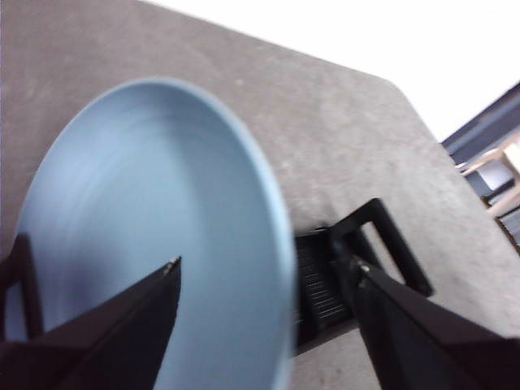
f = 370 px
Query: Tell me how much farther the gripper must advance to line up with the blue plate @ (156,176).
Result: 8.3 centimeters forward.
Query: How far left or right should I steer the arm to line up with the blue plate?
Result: Around 6.2 centimeters left.
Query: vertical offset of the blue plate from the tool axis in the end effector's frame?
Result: 0.9 centimeters up in the tool frame.
